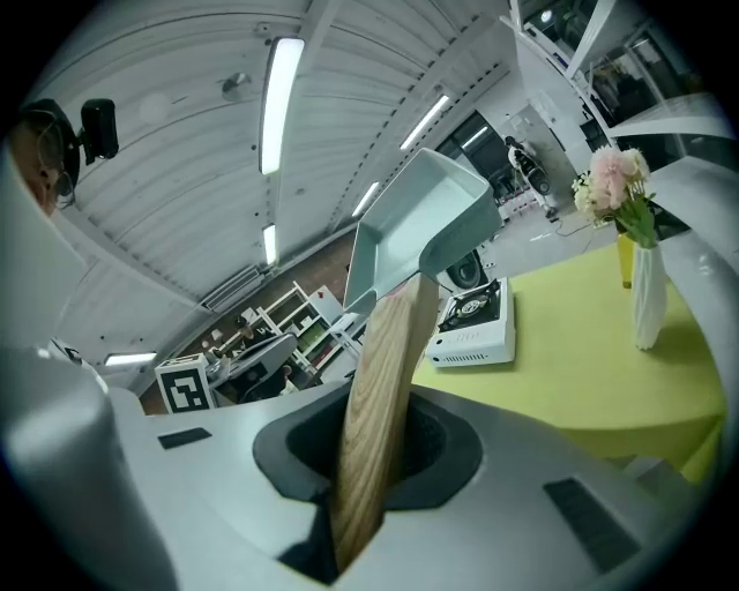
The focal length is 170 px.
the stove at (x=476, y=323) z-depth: 0.49 m.
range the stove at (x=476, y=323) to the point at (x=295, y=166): 2.77 m.
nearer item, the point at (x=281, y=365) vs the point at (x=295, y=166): The point at (x=281, y=365).
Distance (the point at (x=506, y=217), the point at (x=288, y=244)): 5.43 m.
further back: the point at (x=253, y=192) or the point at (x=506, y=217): The point at (x=506, y=217).
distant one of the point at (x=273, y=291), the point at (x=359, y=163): The point at (x=273, y=291).
